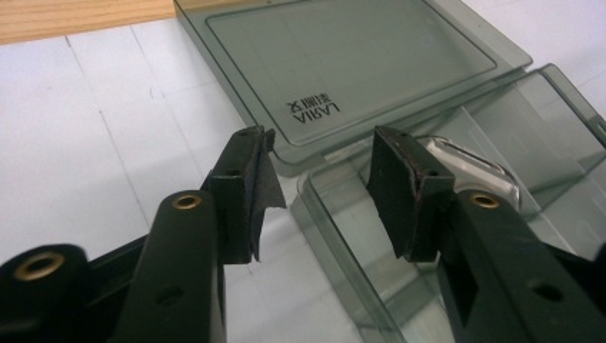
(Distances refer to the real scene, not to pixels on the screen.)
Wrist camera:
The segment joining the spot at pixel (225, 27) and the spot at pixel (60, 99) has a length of 9.8 cm.
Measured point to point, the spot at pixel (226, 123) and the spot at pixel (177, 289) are 12.6 cm apart.
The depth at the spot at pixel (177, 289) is 5.3 cm.
